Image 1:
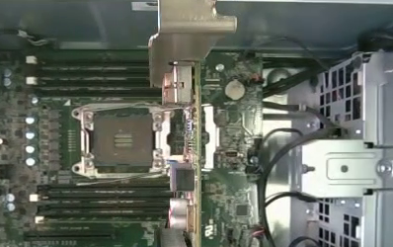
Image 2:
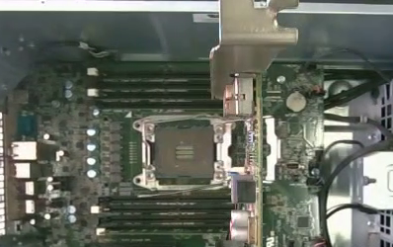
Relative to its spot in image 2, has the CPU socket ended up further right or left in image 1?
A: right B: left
B
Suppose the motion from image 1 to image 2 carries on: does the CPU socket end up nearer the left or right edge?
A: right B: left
A
